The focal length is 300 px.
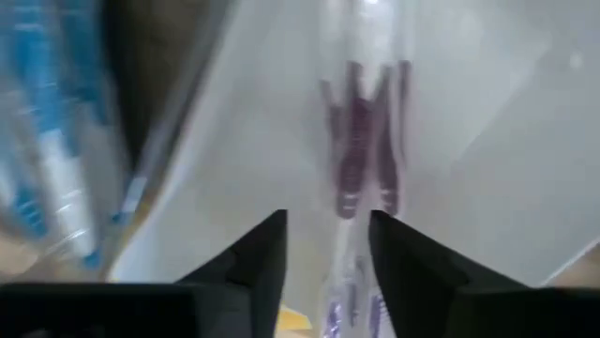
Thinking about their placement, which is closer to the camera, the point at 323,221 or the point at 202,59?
the point at 202,59

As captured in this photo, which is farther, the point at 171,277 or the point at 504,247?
the point at 171,277

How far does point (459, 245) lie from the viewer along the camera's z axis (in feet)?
0.429

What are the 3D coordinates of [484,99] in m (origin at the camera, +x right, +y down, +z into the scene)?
(0.063, -0.025, 0.104)

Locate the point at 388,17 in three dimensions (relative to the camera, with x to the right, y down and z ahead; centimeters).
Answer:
(2.8, -4.9, 9.7)

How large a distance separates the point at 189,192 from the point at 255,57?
6.0cm

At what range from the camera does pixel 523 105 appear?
0.344 feet

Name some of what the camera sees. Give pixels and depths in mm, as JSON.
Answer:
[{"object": "purple toothbrush", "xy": [361, 151], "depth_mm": 115}]

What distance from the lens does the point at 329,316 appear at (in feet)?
0.507

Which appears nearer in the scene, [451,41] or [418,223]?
[451,41]

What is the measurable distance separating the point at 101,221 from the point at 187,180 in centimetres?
4.7

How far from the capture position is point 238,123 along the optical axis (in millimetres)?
118

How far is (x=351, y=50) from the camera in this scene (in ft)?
0.349

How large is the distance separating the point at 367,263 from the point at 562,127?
93 mm

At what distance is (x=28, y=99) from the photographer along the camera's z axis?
0.367 ft

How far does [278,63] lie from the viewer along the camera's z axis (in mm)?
109

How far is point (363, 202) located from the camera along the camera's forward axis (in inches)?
5.08

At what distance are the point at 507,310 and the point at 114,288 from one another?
53 millimetres
